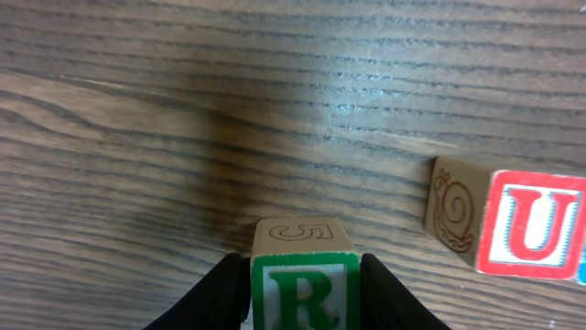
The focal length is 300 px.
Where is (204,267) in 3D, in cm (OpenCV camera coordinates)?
(-3.3, 3.8, 11.1)

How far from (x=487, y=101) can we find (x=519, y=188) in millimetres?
40

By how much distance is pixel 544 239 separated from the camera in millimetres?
84

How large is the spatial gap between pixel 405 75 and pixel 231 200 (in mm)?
76

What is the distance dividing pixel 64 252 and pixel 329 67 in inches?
4.56

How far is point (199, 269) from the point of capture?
111 millimetres

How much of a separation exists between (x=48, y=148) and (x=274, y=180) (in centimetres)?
7.8

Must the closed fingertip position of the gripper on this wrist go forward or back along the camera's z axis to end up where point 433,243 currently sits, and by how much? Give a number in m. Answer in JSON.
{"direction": "forward", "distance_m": 0.019}

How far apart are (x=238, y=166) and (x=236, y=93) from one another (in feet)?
0.083

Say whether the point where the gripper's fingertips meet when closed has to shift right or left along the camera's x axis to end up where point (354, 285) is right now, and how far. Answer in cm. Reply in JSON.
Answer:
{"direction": "right", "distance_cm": 1.7}

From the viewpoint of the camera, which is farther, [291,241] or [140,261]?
[140,261]

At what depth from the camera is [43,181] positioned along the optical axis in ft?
0.338

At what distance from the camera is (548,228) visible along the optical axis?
0.083 m

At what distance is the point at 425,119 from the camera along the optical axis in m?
0.107

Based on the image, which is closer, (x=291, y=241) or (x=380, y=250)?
(x=291, y=241)

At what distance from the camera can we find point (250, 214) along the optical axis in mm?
109

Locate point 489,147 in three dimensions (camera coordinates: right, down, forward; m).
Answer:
(0.072, -0.007, 0.109)

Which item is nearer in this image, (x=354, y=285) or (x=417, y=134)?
(x=354, y=285)

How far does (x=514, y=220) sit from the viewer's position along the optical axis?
8.2cm

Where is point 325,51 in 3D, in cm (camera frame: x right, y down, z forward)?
(1.1, -3.9, 10.2)

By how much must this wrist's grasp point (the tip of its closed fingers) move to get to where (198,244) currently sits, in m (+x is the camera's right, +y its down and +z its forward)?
(-0.034, -0.005, 0.014)

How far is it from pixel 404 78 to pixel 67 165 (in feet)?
0.399

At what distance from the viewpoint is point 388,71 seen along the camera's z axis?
104 mm

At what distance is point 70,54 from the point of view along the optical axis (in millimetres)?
97

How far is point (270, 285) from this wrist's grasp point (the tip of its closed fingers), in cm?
1.7
